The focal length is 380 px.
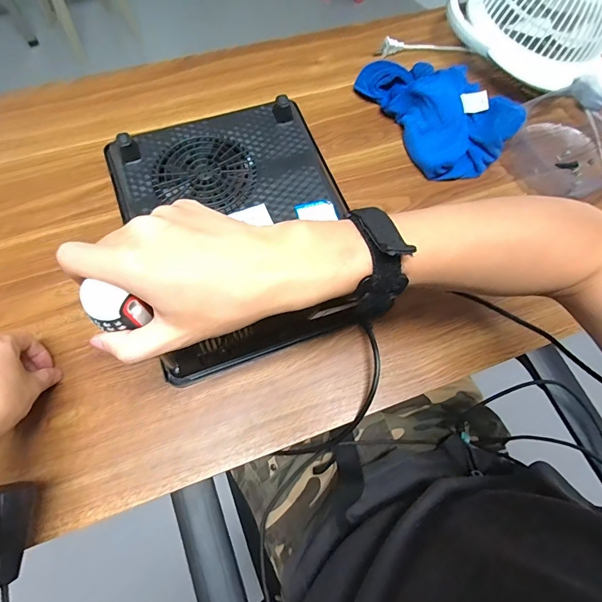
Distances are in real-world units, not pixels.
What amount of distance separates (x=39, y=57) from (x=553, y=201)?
2198 millimetres

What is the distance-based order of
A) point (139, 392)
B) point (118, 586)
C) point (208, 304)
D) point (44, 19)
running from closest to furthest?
1. point (208, 304)
2. point (139, 392)
3. point (118, 586)
4. point (44, 19)

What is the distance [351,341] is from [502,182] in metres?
0.349

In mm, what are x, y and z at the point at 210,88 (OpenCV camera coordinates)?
(-139, -328, 586)

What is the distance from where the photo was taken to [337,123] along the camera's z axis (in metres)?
0.563

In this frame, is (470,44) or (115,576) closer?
(115,576)

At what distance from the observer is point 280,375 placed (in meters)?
0.426

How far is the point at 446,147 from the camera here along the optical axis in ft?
1.691

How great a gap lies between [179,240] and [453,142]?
44.7 cm

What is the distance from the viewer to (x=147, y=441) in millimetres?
398

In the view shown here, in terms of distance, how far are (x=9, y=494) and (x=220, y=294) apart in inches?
10.16

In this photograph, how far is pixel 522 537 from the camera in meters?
0.265

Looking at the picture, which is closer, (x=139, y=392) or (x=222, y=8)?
(x=139, y=392)

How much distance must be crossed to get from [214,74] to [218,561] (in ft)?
2.206

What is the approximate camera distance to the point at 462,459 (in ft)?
1.644

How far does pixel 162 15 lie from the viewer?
1.767 metres

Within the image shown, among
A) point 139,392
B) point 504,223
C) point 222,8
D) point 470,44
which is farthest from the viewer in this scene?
point 222,8

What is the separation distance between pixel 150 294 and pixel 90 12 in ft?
7.440

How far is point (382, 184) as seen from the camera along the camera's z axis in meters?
0.536

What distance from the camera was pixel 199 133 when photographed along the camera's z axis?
497 mm

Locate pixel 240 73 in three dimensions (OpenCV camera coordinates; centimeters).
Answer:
(-9.5, -35.8, 59.8)

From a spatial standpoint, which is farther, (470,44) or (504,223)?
(470,44)

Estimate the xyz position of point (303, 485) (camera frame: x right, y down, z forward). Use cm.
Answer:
(0.3, 25.2, 51.9)
